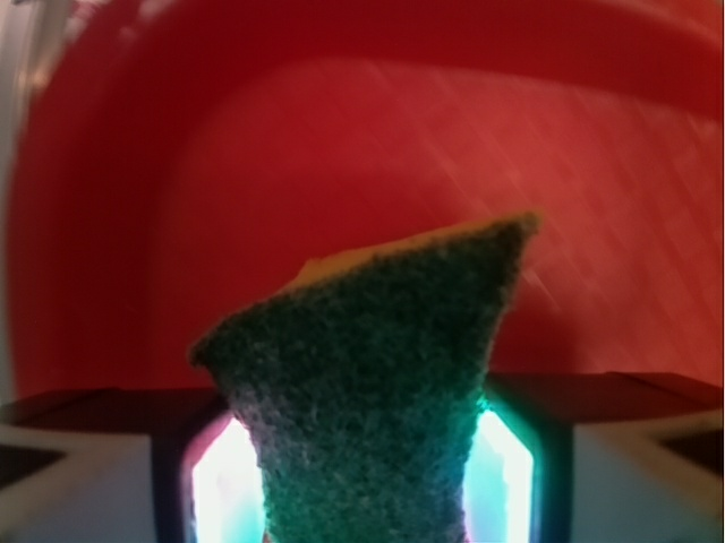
Need depth of the spot at (148, 162) from the camera. Give it in cm. approx. 6.9 cm
Find the distance between the spot at (438, 82) and the camera. Give it in cm. approx. 6.7 cm
Can you tell how far the spot at (542, 272) is from the camera? Give it in cm. approx. 7.3 cm
Between the spot at (74, 217) and the spot at (542, 272), what's the distance? Give it in cm. approx. 8.8 cm
Is the spot at (411, 180) at less than 9 cm from the camera? yep
Camera distance of the spot at (463, 59)? Give it in cm. approx. 6.6 cm
depth from camera for the spot at (74, 217)
Give it in cm. approx. 6.4 cm
